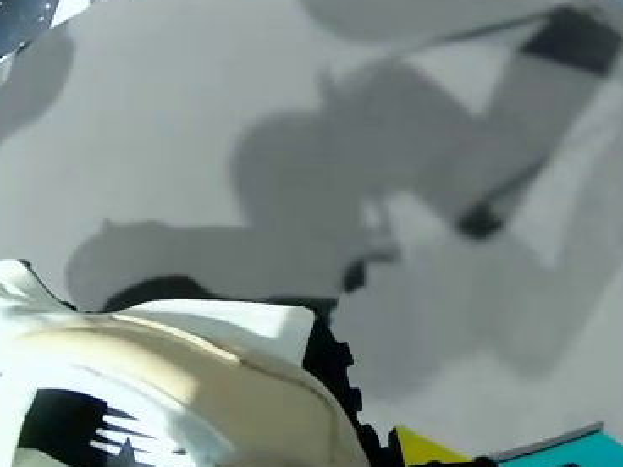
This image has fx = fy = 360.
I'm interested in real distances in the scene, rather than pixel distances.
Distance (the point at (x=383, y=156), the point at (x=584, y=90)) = 26.7 centimeters
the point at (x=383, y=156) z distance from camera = 31.9 centimeters
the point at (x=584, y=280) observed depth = 30.7 centimeters
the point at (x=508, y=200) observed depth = 31.3 centimeters
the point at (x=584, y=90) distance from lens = 30.7 centimeters
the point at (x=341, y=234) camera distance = 32.1 centimeters
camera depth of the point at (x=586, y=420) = 30.3 centimeters
